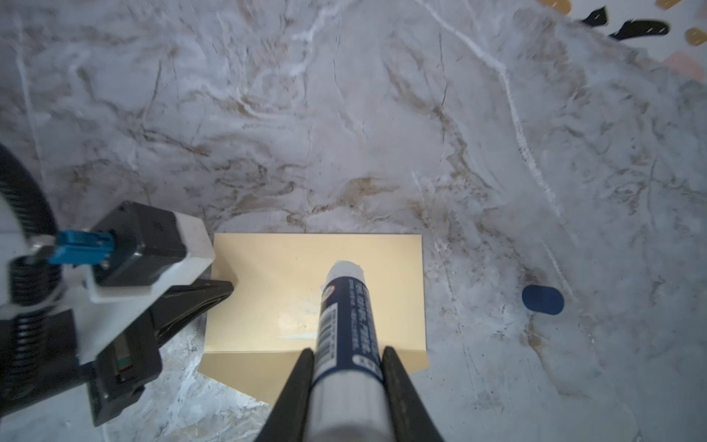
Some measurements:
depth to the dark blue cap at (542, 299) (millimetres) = 243
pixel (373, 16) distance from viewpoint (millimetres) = 312
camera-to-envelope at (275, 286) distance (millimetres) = 254
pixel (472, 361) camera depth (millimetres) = 252
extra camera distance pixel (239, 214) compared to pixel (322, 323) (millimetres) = 163
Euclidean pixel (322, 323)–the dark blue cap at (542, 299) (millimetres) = 248
